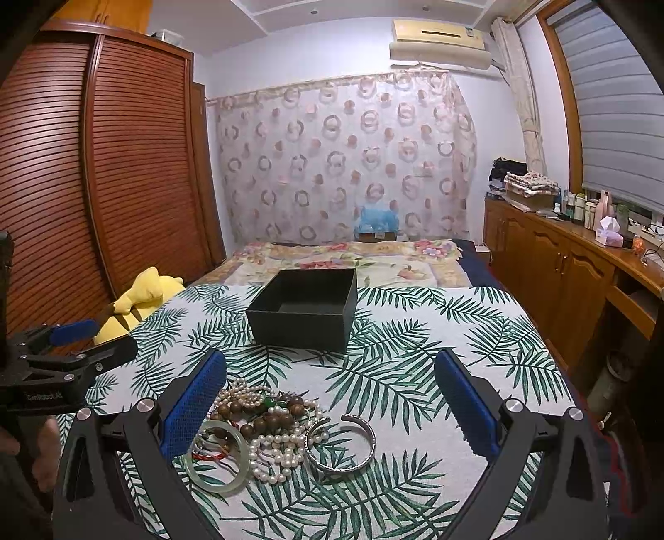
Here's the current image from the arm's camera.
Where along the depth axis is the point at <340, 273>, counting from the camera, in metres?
0.397 m
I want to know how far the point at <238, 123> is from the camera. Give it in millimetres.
1923 mm
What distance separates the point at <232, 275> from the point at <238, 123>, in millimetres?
1620 mm
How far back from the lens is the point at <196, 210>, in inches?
51.0 in
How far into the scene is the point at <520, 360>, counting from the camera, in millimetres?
239 mm
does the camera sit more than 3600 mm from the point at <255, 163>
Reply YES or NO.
NO
